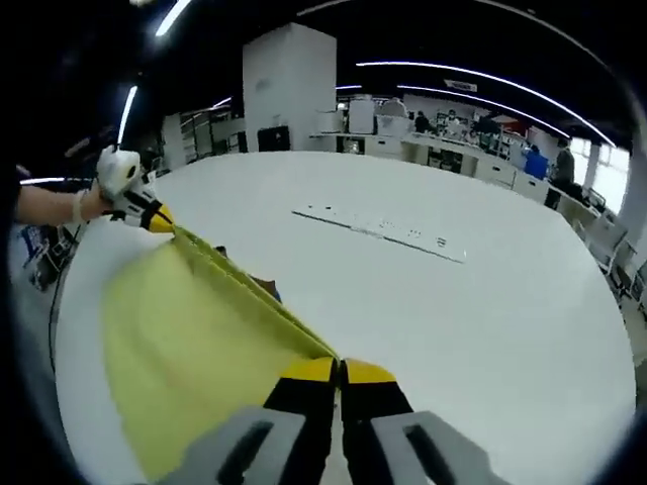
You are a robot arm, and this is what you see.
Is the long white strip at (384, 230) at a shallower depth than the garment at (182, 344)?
No.
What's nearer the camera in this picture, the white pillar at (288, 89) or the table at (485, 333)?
The table.
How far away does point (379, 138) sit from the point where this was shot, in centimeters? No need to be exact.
187 centimeters.
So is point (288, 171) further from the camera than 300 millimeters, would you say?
Yes.
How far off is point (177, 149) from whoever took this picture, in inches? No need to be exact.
155 inches.
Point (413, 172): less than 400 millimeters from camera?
No.
